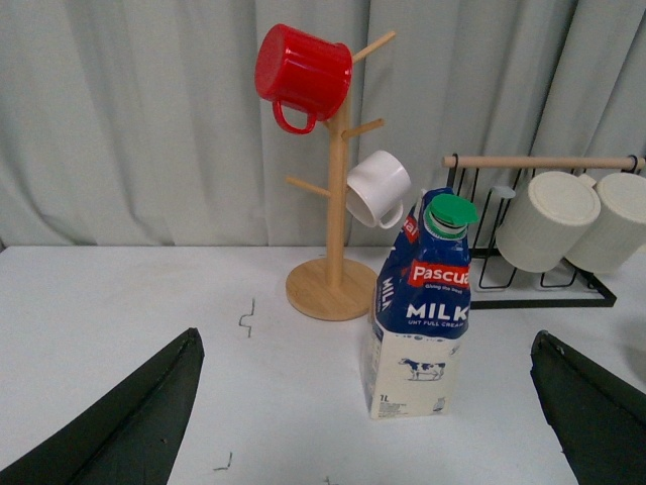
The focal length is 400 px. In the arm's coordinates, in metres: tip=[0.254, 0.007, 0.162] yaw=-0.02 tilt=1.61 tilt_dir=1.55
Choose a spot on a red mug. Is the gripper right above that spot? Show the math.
Red mug: pixel (303, 70)
Where the gripper would land: below the picture
Error right in the picture ~ -0.028 m
Error up in the picture ~ 0.304 m
Picture right, in the arm's axes = (cos(yaw), sin(yaw)) = (cos(-0.02), sin(-0.02)) = (1.000, -0.020)
Picture up, in the arm's axes = (-sin(yaw), cos(yaw)) = (0.020, 1.000)
Move = error right * picture right + error up * picture up = -0.028 * (1.000, -0.020) + 0.304 * (0.020, 1.000) = (-0.022, 0.305) m
Goal = tip + move = (0.254, 0.007) + (-0.022, 0.305) = (0.232, 0.312) m
Length of the move = sqrt((-0.022)**2 + 0.305**2) = 0.306 m
Lined up (within 0.02 m)? 0.306 >= 0.02, so no
